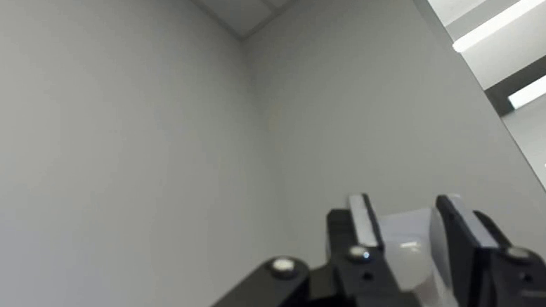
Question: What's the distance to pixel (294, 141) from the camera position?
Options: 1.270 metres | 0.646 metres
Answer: 1.270 metres

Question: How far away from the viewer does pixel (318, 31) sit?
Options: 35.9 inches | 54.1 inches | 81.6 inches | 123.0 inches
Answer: 54.1 inches

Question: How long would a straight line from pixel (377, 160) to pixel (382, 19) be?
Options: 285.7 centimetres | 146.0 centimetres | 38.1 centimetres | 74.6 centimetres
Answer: 38.1 centimetres

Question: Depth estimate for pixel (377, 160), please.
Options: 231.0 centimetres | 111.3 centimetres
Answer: 111.3 centimetres

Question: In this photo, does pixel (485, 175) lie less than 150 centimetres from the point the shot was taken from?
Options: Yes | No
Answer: Yes

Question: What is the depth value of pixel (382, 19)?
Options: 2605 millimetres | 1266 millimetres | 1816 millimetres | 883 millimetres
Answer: 1266 millimetres

